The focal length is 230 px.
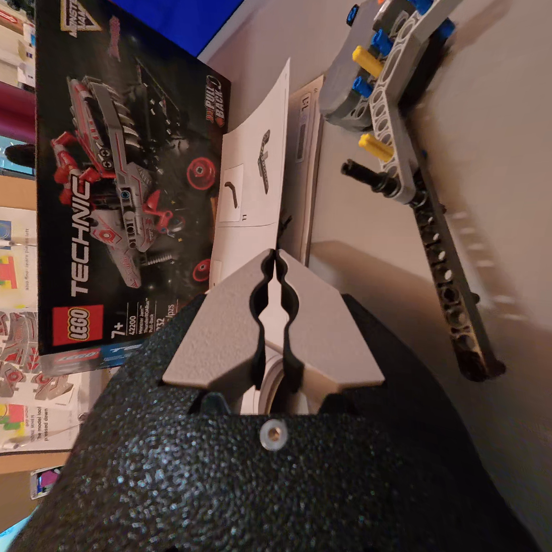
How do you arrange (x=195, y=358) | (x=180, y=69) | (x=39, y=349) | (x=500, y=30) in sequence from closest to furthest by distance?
(x=195, y=358) < (x=500, y=30) < (x=39, y=349) < (x=180, y=69)

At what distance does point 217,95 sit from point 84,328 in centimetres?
24.5

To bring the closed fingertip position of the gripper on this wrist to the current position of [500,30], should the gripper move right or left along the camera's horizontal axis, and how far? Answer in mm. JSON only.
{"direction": "right", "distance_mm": 91}

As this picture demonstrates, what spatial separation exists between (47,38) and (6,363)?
313mm

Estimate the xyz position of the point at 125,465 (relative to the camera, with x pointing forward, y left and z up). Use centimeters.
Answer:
(4.5, 3.0, -3.7)

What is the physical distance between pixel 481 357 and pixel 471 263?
0.154ft

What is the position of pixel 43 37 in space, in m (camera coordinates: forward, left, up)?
(0.149, 0.150, 0.154)

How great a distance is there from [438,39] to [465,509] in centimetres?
16.0

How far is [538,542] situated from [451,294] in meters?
0.098

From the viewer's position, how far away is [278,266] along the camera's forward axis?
0.125 m

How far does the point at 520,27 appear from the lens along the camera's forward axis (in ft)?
0.294

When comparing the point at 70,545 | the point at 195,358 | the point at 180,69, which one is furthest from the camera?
the point at 180,69

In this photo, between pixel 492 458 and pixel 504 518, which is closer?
pixel 504 518

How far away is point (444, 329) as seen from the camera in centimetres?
10.7

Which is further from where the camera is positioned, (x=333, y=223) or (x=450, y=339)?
(x=333, y=223)

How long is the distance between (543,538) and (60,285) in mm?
286

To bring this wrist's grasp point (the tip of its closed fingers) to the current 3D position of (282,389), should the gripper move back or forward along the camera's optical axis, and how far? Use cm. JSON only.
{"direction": "forward", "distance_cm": 2.6}

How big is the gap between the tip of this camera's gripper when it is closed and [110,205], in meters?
0.142

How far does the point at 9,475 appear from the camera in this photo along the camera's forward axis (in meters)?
1.188

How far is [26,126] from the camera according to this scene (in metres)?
0.287

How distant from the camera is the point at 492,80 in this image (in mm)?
96

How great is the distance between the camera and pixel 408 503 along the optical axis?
4.1cm

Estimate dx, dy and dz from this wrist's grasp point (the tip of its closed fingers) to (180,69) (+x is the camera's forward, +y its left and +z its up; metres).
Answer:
(0.052, 0.085, 0.168)

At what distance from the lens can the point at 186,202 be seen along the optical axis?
224 millimetres

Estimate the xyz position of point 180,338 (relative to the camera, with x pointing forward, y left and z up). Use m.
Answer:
(0.077, 0.032, -0.021)

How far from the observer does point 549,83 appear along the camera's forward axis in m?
0.084
